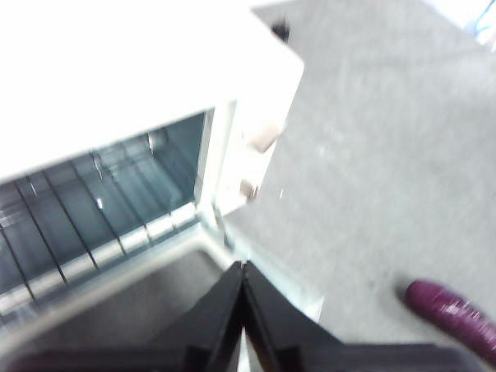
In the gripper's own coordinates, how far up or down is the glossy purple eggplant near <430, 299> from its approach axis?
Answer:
down by 17.5 centimeters
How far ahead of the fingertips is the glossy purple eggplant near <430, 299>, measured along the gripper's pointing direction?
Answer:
23.8 centimeters
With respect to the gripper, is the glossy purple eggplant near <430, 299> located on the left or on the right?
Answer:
right
